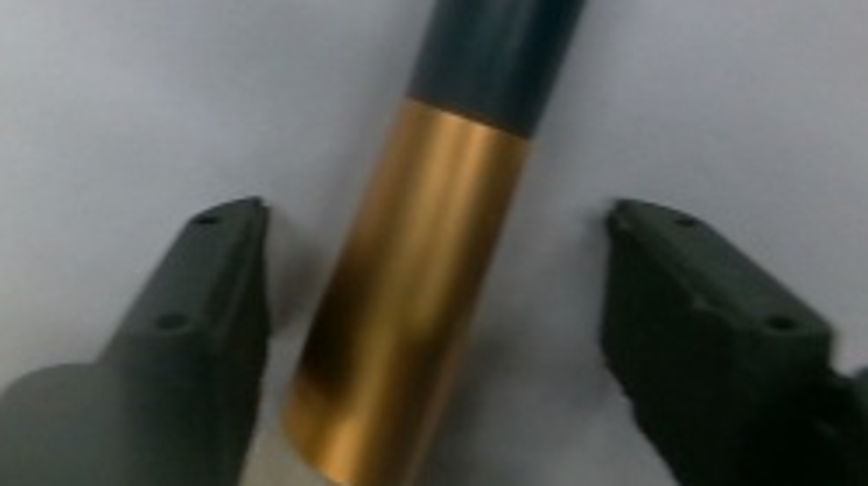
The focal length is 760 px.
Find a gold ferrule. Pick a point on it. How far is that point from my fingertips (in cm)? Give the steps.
Where the fingertips would meet: pixel (430, 253), depth ≈ 11.2 cm
Gold ferrule: pixel (379, 365), depth ≈ 9.1 cm
Forward = object depth − fingertip depth = 9.1 − 11.2 = -2.1 cm
Right of the fingertips ≈ -0.8 cm
Down from the fingertips ≈ 1.2 cm
Distance = √(forward² + right² + down²) = √((-2.1)² + (-0.8)² + 1.2²) = 2.5 cm
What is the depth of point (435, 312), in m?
0.09
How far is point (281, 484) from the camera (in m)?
0.09
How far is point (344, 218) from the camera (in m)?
0.11
